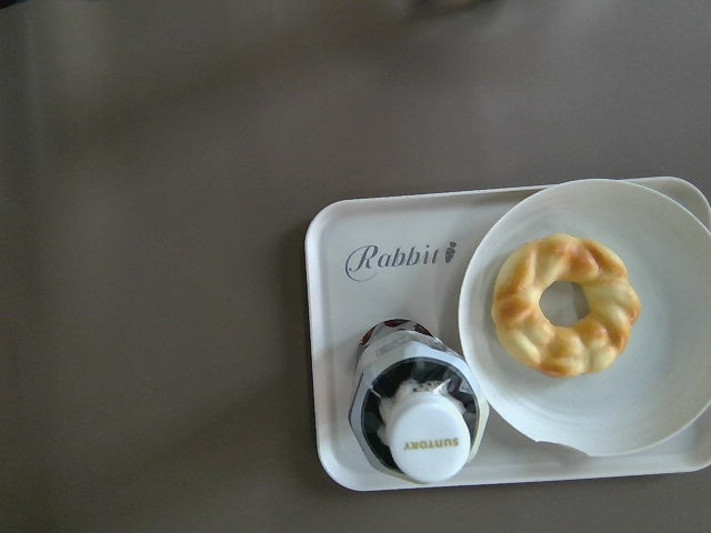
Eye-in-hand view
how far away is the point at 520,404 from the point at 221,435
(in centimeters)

23.1

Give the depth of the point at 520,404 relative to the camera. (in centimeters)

38.8

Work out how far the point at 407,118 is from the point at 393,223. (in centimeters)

8.5

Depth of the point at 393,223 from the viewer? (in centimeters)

40.2

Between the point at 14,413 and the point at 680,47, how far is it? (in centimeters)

60.1

